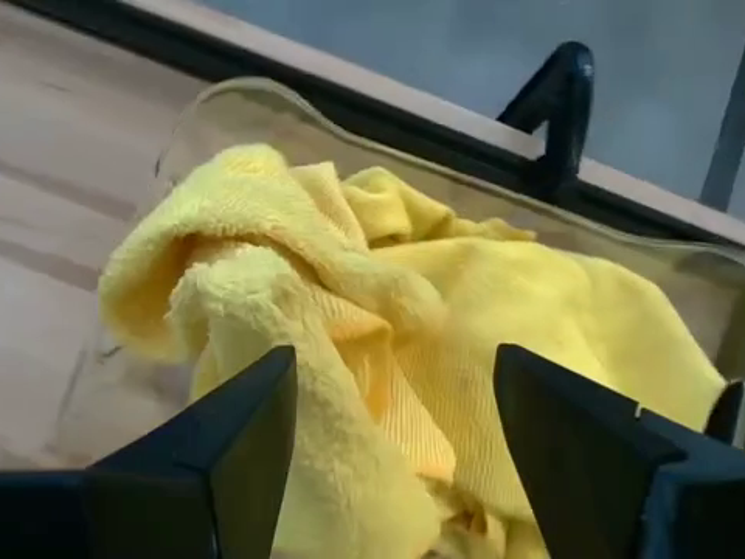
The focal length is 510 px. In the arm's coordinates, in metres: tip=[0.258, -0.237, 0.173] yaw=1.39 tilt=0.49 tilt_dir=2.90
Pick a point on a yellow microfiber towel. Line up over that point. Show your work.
Yellow microfiber towel: pixel (362, 311)
Where the gripper would land: (376, 358)
Offset right in the picture ≈ -0.005 m
Offset up in the picture ≈ 0.017 m
Picture right, in the arm's axes = (cos(yaw), sin(yaw)) = (cos(1.39), sin(1.39)) = (0.180, 0.984)
Picture up, in the arm's axes = (-sin(yaw), cos(yaw)) = (-0.984, 0.180)
Move = offset right × picture right + offset up × picture up = -0.005 × (0.180, 0.984) + 0.017 × (-0.984, 0.180) = (-0.018, -0.002) m
Goal = tip + move = (0.258, -0.237) + (-0.018, -0.002) = (0.240, -0.239) m
Length of the move = √((-0.018)² + (-0.002)²) = 0.018 m
Lined up before moving (within 0.02 m)? 0.018 < 0.02, so yes
